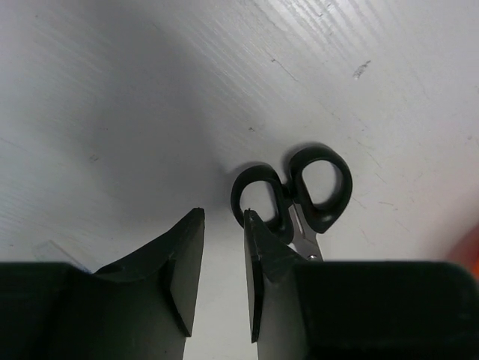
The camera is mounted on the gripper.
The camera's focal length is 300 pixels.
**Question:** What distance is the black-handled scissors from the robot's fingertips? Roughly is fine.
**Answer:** 2 inches

